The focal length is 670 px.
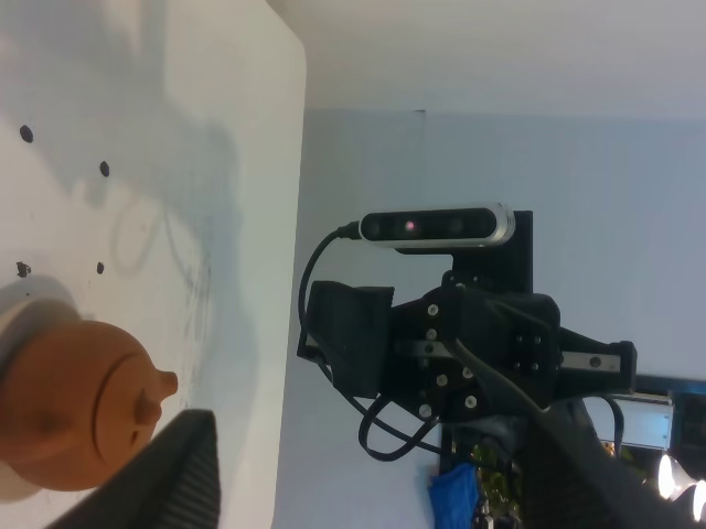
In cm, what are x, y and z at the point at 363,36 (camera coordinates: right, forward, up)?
(0.5, 70.1, 24.2)

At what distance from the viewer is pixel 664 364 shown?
85.5 centimetres

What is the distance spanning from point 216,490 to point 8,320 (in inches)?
8.86

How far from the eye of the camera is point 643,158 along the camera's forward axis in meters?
0.86

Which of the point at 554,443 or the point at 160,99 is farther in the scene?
the point at 160,99

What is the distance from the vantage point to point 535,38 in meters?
0.68

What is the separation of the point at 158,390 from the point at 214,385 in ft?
0.69

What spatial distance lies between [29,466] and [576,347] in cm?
23.1

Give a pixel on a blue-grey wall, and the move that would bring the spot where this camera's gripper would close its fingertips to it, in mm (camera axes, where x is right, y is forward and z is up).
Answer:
[464, 154], offset (141, 793, 186)

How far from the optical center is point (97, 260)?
0.37 m

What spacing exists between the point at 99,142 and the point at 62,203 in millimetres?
43

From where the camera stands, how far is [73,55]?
1.067ft

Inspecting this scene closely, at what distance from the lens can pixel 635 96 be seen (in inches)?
32.28

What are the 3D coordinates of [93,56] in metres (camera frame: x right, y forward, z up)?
(-0.134, 0.341, 0.107)

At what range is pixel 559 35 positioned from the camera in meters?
0.67

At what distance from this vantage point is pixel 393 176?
3.076ft

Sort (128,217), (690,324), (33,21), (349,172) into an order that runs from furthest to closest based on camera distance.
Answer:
1. (349,172)
2. (690,324)
3. (128,217)
4. (33,21)
